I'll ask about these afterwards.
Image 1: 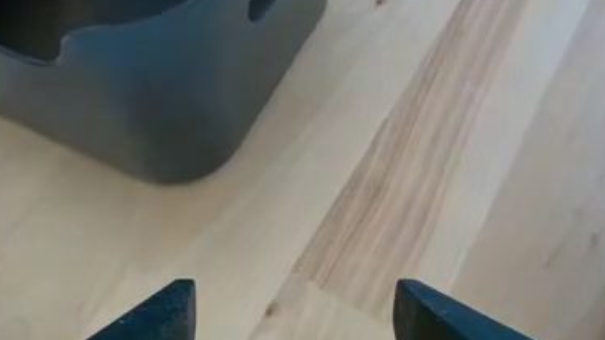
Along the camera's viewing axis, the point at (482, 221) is 18.7 cm out.
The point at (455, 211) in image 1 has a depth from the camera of 18.8 cm.
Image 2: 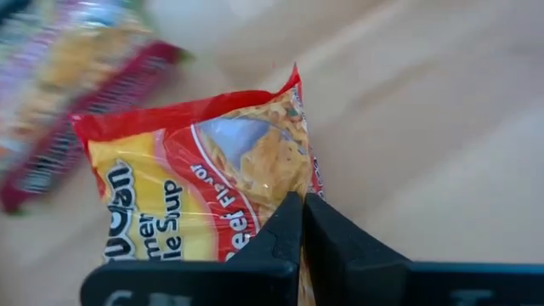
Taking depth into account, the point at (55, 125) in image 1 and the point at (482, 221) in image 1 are 15.8 cm apart.
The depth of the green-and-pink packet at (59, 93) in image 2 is 12.9 cm.
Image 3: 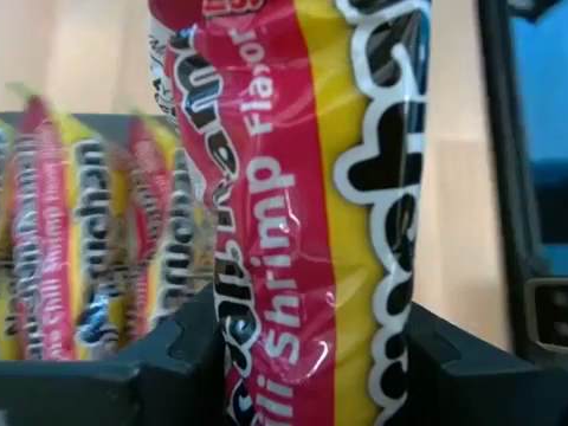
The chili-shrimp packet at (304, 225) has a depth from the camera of 5.9 cm.
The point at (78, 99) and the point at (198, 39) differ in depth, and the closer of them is the point at (198, 39).
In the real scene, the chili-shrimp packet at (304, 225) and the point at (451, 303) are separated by 25.0 cm, point to point.
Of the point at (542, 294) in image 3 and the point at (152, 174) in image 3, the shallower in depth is the point at (152, 174) in image 3.
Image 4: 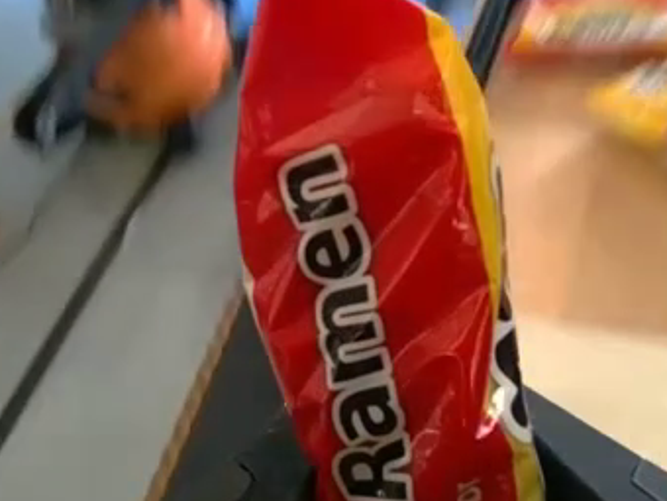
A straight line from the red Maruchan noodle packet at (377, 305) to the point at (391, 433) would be 1.4 cm long.
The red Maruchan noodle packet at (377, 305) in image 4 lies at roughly 6.9 cm from the camera.
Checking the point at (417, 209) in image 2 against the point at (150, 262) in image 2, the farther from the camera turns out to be the point at (417, 209) in image 2.
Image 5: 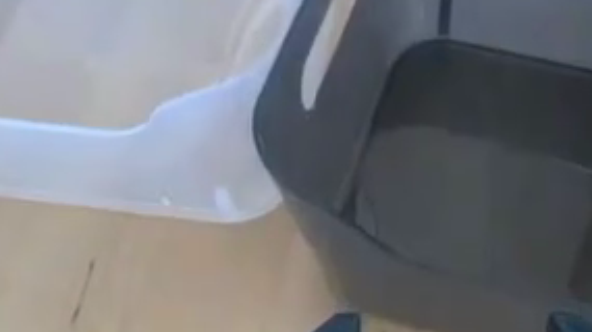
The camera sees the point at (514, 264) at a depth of 23.1 cm.
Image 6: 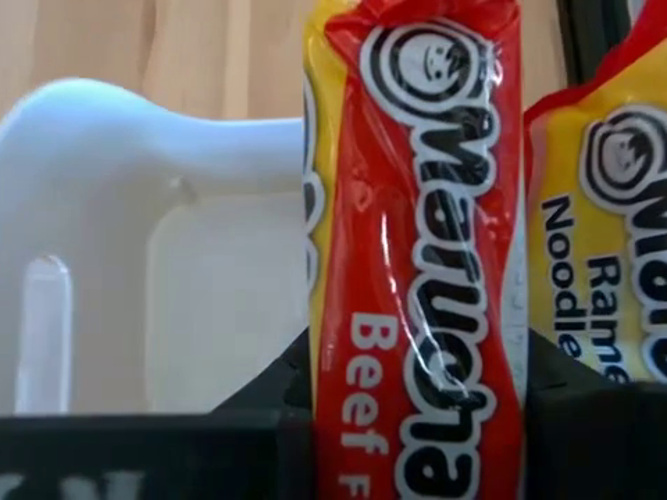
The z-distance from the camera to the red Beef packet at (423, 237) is 6.4 cm.
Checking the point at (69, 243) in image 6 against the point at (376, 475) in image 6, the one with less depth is the point at (376, 475) in image 6.
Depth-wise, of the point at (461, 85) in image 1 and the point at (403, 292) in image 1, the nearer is the point at (403, 292) in image 1.
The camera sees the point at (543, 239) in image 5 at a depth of 23.4 cm.
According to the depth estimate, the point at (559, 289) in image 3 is 25.0 cm from the camera.
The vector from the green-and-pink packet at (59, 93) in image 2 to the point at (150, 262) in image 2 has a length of 13.4 cm.
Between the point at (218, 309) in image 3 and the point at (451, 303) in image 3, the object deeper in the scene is the point at (451, 303) in image 3.
